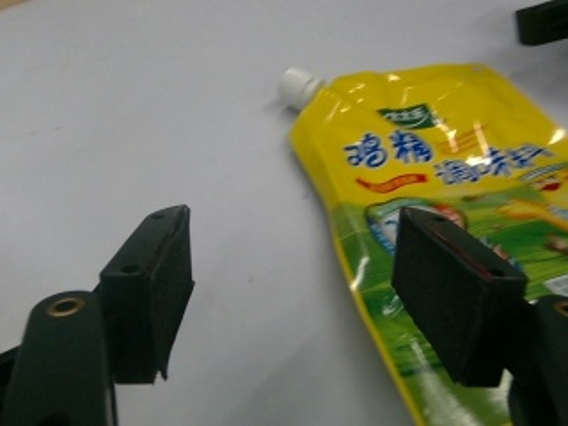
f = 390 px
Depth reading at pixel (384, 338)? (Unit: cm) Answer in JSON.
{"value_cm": 13.3}
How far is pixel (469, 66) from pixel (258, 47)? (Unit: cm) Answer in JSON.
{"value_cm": 14.4}
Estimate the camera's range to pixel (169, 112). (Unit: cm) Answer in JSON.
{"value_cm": 23.1}
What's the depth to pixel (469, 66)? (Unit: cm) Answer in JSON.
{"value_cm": 26.0}
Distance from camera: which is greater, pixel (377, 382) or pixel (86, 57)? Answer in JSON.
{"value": "pixel (86, 57)"}
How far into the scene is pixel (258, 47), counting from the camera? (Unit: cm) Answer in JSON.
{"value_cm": 28.0}
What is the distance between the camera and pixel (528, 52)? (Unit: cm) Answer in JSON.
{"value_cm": 28.4}
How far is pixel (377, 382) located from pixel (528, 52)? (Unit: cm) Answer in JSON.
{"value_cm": 26.5}
